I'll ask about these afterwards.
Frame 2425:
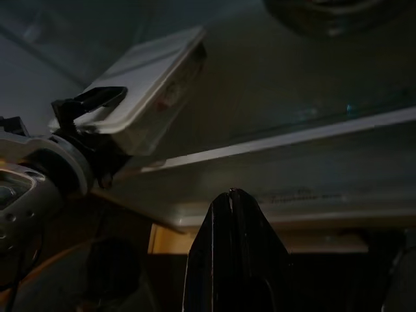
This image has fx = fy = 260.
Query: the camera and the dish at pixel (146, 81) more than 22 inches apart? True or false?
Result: False
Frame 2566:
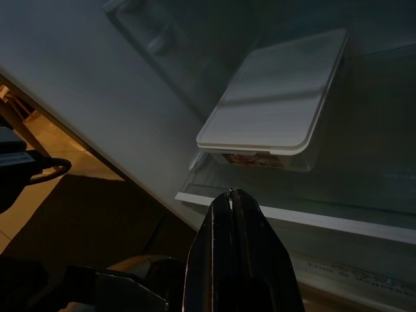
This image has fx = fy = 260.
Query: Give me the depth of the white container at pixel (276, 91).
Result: 11.7 inches
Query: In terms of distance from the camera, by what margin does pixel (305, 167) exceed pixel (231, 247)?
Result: 7.1 inches
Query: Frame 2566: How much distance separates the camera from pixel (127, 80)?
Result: 12.0 inches
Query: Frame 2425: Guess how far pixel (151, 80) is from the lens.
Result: 10.7 inches
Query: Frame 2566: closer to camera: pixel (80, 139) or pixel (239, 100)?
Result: Pixel (80, 139)
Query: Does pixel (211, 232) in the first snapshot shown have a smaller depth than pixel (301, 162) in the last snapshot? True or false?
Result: True
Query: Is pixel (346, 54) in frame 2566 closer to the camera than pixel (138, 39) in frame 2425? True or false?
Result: True
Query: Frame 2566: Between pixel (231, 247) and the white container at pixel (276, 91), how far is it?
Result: 10.0 inches
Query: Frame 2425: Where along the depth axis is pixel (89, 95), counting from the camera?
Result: 10.0 inches
